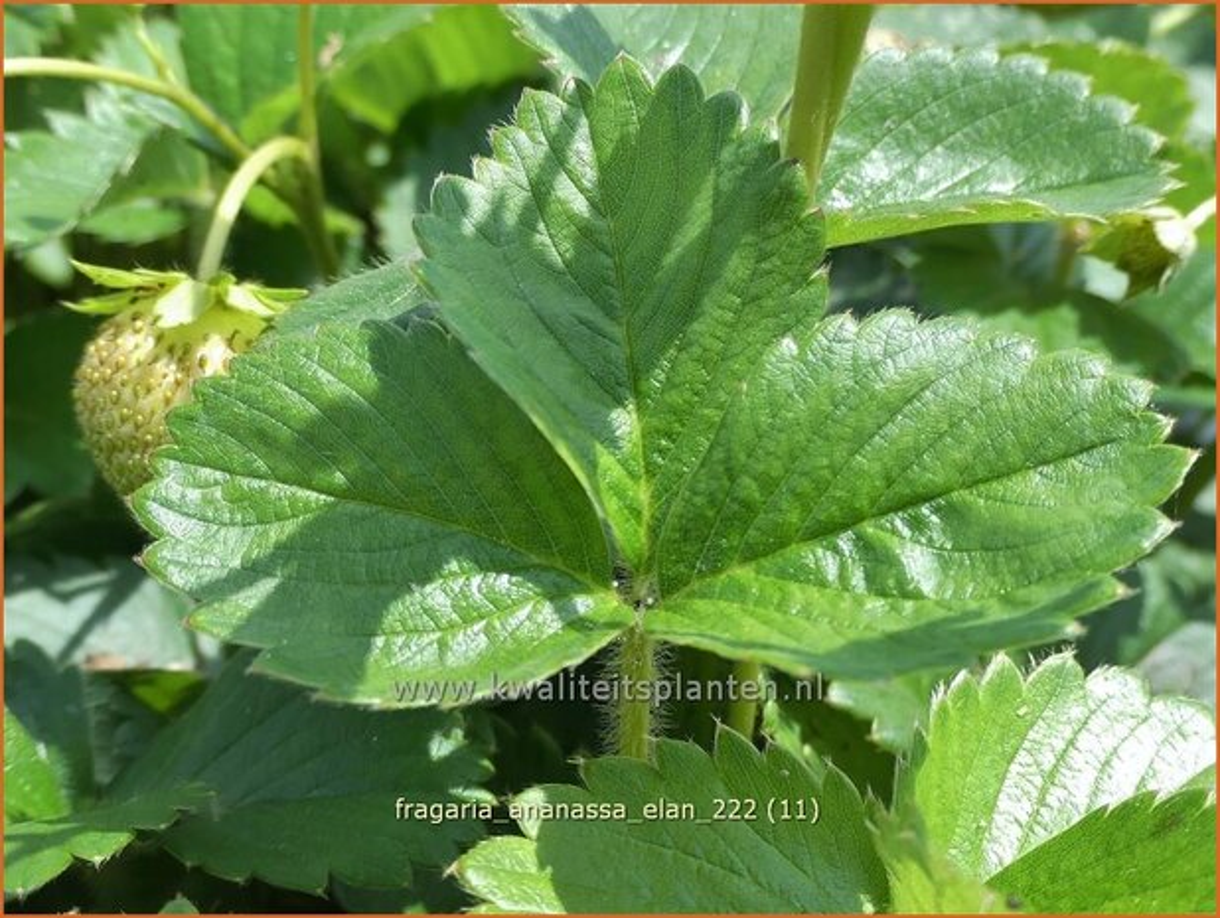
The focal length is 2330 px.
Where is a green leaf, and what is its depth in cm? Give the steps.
Pixel: (911, 502)
Opposite edges: (666, 561), (1187, 455)
Apparent size = √((1187 − 666)² + (561 − 455)²) = 532 px
True size ≈ 5.8 cm
Depth = focal length × true size ÷ apparent size = 2330 × 5.8 ÷ 532 = 25.4 cm
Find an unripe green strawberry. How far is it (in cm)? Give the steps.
Pixel: (156, 356)
Opposite edges: (87, 445), (224, 275)
Apparent size = √((224 − 87)² + (445 − 275)²) = 218 px
True size ≈ 2.8 cm
Depth = focal length × true size ÷ apparent size = 2330 × 2.8 ÷ 218 = 29.9 cm
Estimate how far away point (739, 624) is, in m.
0.245
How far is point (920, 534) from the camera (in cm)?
25.2
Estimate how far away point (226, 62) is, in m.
0.380
